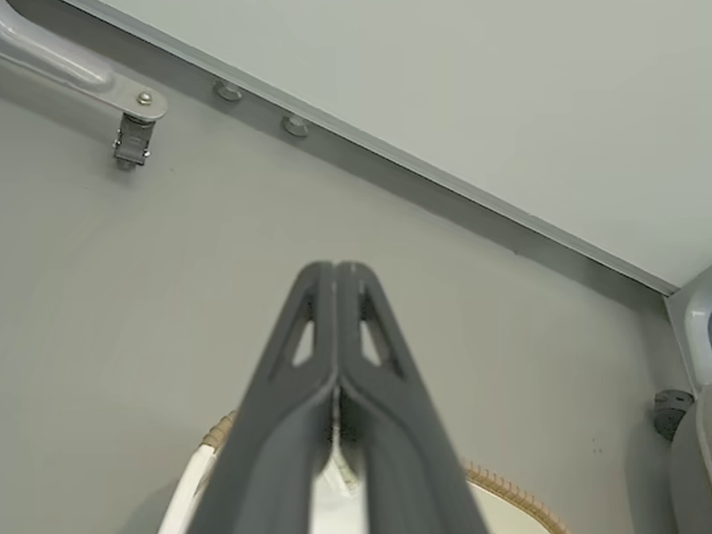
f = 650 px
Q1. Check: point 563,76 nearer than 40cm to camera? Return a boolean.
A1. False

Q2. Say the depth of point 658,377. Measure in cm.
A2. That's 88.7cm.

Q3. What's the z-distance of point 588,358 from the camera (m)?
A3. 0.840m, roughly.

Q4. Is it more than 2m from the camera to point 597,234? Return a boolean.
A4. False

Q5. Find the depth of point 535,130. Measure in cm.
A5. That's 74.3cm.

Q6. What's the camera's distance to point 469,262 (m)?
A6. Roughly 0.847m from the viewpoint.

